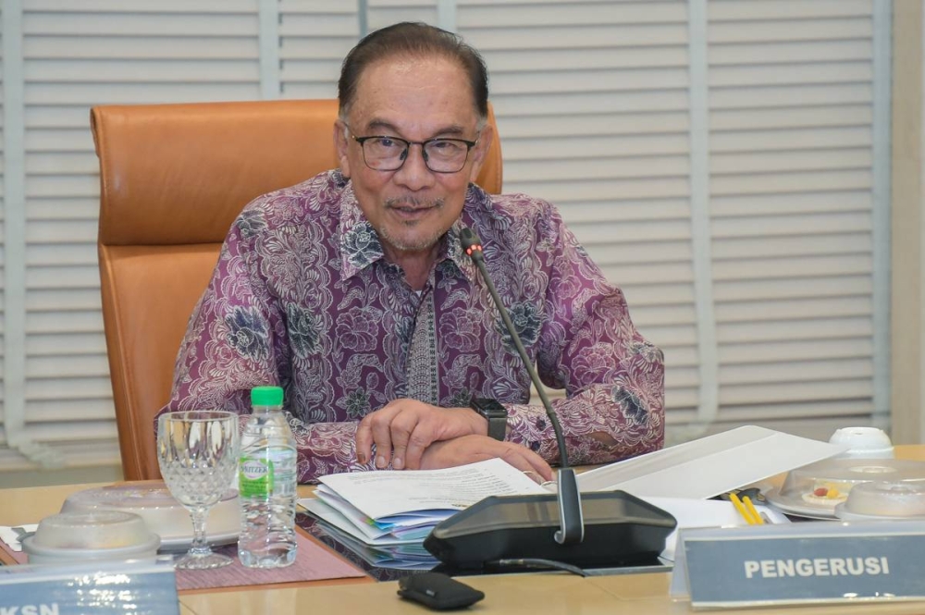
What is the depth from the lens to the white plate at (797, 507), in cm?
331.5
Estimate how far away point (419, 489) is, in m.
3.35
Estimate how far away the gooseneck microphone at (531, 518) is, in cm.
314.5
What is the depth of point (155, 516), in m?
3.23
